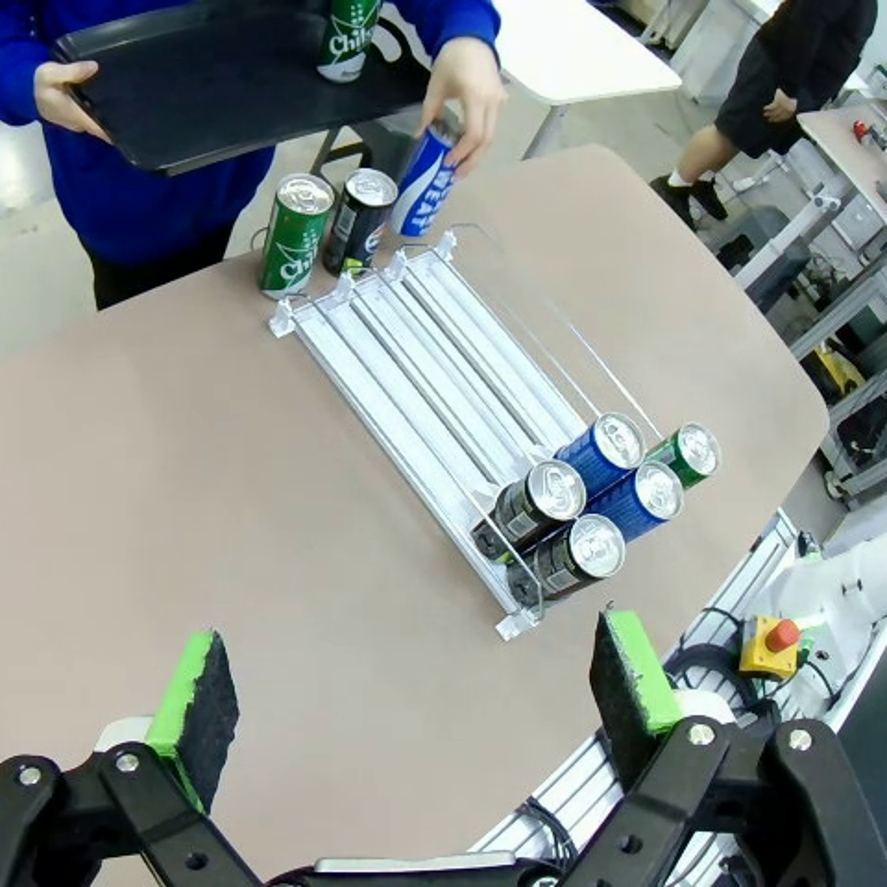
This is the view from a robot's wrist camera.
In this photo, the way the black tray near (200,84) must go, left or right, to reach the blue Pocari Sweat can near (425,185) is right.
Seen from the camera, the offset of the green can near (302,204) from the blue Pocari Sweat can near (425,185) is 118 millimetres to the left, 54 millimetres down and 85 millimetres back.
